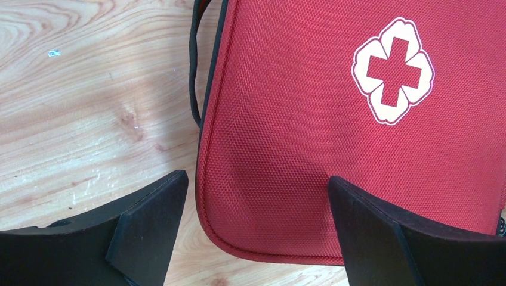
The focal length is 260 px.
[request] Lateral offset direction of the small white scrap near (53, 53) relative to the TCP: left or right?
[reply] Relative to the end effector, the small white scrap near (53, 53) falls on the left.
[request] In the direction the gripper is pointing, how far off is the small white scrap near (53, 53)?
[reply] The forward distance from the fingertips along the approach axis to the small white scrap near (53, 53) is 103 mm.
